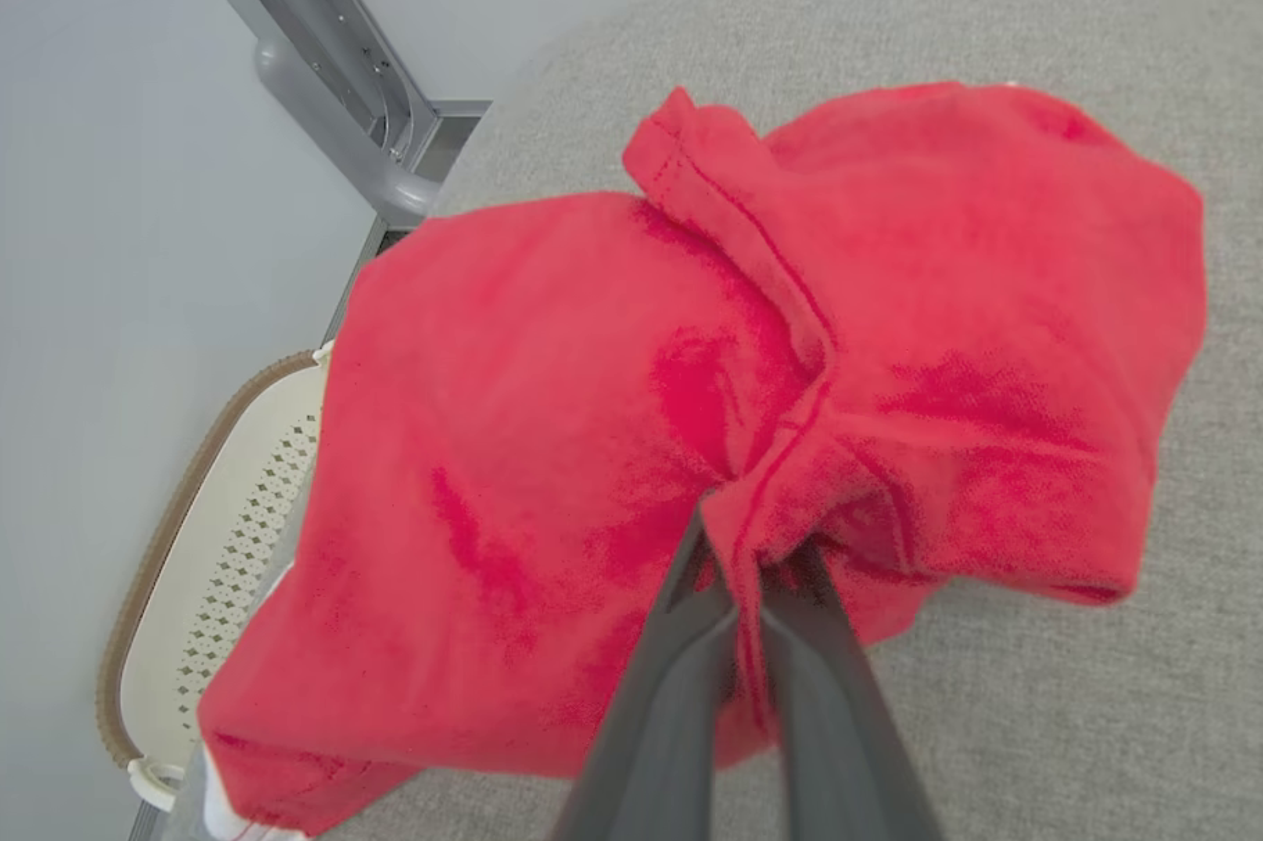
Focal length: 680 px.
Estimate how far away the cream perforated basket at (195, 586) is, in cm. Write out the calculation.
Actual size ≈ 29.9 cm
Endpoints: (122, 766), (289, 358)
Apparent size = √((289 - 122)² + (766 - 358)²) = 441 px
Depth = focal length · actual size / apparent size = 680 · 29.9 / 441 = 46.1 cm
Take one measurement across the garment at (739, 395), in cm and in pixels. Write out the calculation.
Actual size ≈ 20.5 cm
Endpoints: (302, 535), (1200, 248)
Apparent size = √((1200 - 302)² + (535 - 248)²) = 943 px
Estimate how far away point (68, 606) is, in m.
0.418
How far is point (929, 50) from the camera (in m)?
0.230
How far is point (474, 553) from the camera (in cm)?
15.0
